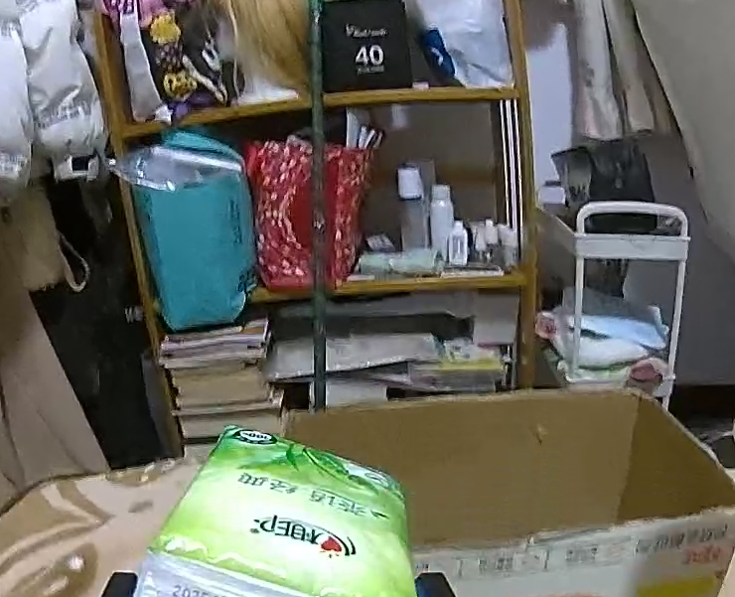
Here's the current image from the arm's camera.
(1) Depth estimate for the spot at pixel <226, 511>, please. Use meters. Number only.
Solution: 0.109
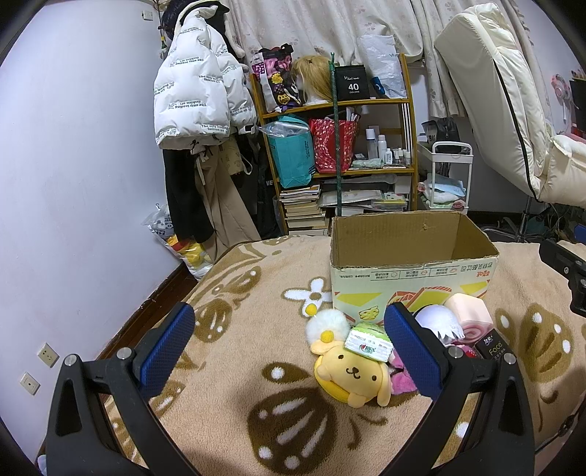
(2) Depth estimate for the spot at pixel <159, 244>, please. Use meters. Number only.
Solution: 1.069
